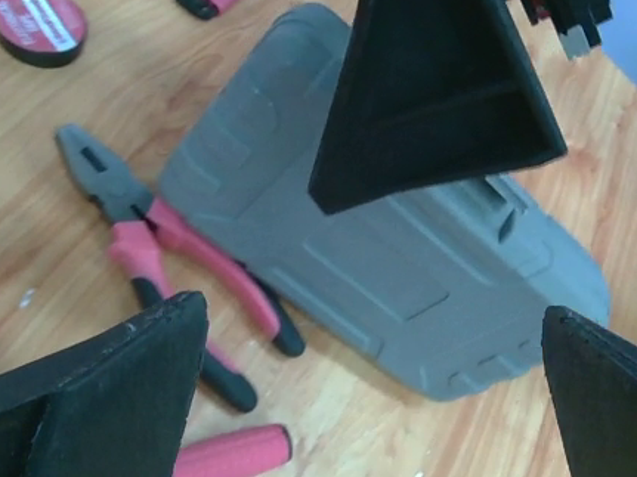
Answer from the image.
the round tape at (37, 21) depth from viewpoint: 30.6 centimetres.
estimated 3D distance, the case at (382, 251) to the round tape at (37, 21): 21.2 centimetres.
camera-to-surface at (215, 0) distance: 36.7 centimetres.
